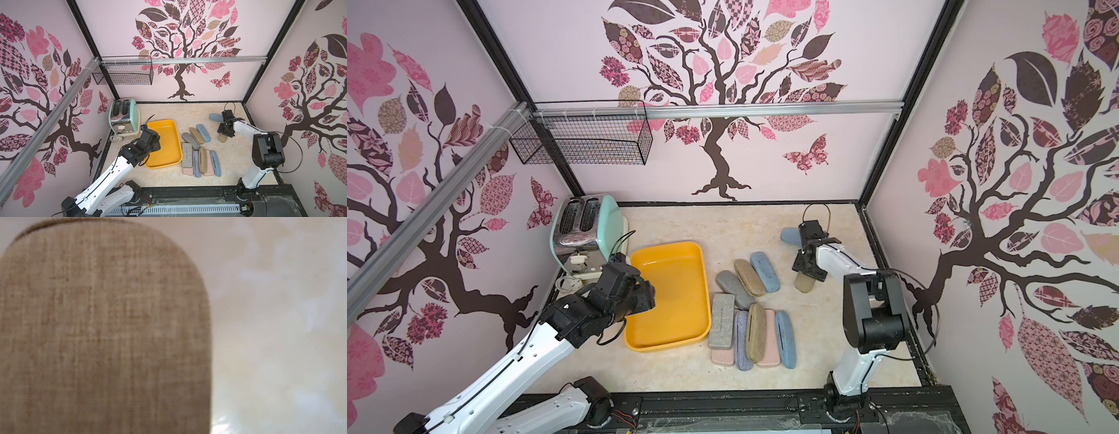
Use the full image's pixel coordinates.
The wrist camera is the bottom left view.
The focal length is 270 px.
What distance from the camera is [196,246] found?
145 millimetres

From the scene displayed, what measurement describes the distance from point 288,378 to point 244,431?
1.36 inches

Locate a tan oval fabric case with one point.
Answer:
[93, 347]

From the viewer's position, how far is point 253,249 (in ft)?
0.504

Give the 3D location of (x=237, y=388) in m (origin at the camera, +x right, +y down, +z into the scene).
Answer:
(0.031, 0.030, 0.159)

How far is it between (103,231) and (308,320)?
0.129 metres

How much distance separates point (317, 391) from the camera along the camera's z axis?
0.171 meters

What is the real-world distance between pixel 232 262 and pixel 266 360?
5.0cm

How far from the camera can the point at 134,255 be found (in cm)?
6.8

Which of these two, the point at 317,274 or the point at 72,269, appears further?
the point at 317,274

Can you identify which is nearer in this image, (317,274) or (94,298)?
(94,298)

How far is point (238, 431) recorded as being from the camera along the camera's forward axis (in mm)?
162

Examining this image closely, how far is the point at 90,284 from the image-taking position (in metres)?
0.065

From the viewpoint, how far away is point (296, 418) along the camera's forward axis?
16.9 cm

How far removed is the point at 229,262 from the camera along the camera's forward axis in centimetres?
15.1

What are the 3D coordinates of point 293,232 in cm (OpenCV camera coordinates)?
(5.7, -4.4, 15.8)

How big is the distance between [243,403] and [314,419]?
0.124 ft
